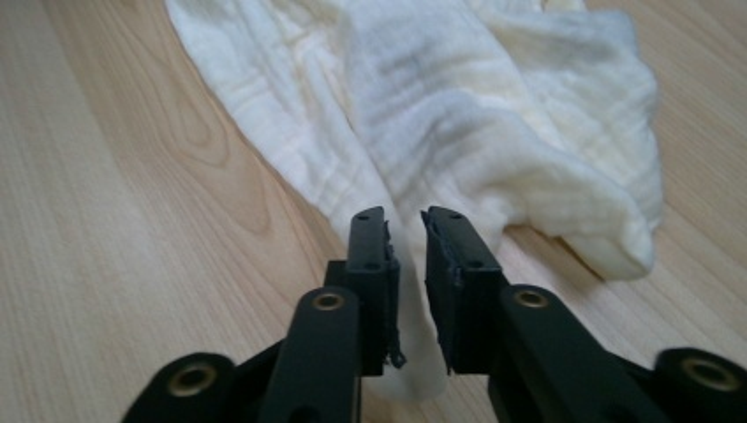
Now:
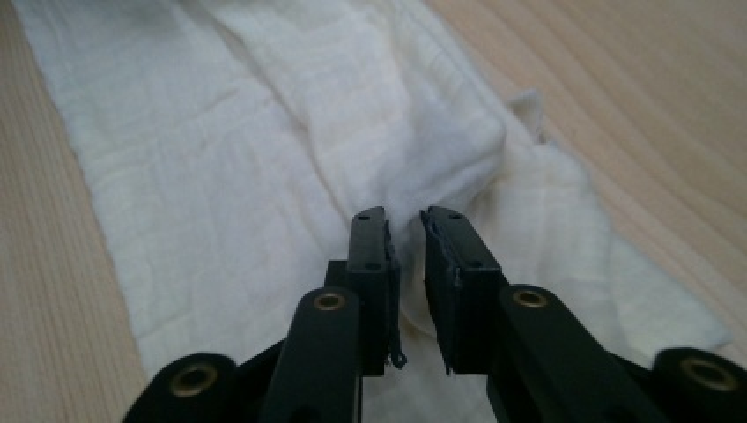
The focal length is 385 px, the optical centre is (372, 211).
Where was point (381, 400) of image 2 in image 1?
hidden
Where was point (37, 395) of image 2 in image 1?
out of view
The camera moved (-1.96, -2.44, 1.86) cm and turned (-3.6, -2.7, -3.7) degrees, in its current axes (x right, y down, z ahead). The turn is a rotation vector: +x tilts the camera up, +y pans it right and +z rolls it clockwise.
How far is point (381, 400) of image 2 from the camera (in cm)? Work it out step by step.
Match in image 1: hidden, so can't triangulate
Estimated depth ≈ 11.1 cm
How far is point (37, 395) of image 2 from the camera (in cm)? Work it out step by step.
Match in image 1: out of view, so can't triangulate
Estimated depth ≈ 11.5 cm
